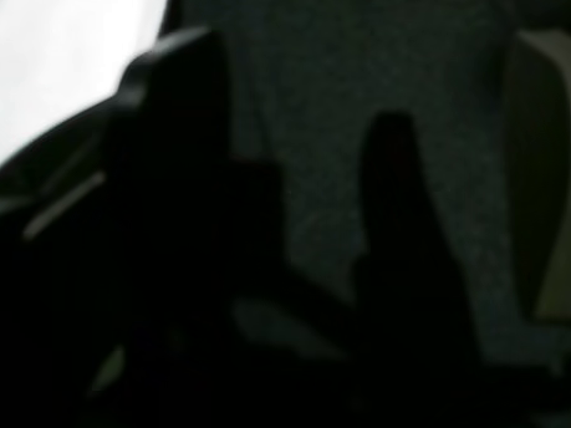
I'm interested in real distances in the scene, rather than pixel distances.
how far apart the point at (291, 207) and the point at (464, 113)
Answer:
about 60mm
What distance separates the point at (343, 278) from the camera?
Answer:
about 202mm
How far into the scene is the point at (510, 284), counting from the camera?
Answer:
about 193mm
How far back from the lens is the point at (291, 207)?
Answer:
about 208mm
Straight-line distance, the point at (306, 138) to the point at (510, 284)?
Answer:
about 75mm
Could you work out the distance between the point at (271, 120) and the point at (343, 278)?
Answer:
about 53mm
